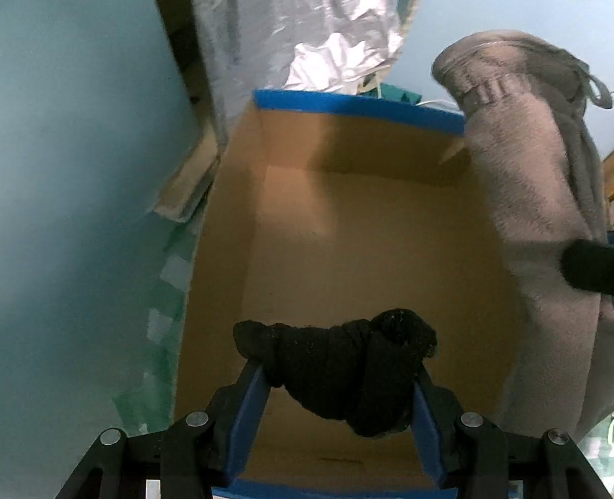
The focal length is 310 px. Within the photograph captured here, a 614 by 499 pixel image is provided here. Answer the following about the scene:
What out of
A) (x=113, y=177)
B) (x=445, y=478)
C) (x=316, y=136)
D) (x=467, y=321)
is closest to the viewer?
(x=445, y=478)

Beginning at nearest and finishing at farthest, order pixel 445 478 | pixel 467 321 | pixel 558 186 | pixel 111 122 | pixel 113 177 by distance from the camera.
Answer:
1. pixel 445 478
2. pixel 558 186
3. pixel 111 122
4. pixel 113 177
5. pixel 467 321

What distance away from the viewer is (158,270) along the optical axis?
0.298 m

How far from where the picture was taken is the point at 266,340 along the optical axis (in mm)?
111

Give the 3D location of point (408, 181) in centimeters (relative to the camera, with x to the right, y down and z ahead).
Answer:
(11.4, -7.9, 33.3)

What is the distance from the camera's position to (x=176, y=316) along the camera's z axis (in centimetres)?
27.9

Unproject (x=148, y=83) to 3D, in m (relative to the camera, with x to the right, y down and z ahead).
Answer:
(-0.139, -0.147, 0.215)

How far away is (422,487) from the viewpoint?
144mm

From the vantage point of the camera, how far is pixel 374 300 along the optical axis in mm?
282

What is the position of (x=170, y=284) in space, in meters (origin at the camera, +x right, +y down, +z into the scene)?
(-0.140, 0.033, 0.293)

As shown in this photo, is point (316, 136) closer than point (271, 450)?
No

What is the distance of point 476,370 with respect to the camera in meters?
0.220

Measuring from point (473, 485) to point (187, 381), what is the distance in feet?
0.553

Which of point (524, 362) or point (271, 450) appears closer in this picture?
point (524, 362)

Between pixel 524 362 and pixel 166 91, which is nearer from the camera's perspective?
pixel 524 362

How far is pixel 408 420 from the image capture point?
9.2cm

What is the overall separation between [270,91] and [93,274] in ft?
0.729

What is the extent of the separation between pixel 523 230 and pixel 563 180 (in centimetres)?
2.7

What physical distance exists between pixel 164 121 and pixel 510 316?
0.344m

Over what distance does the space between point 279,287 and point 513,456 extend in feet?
0.820

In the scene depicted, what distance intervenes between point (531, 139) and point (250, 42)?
301 millimetres

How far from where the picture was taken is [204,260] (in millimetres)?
199

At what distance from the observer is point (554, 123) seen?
0.282 feet
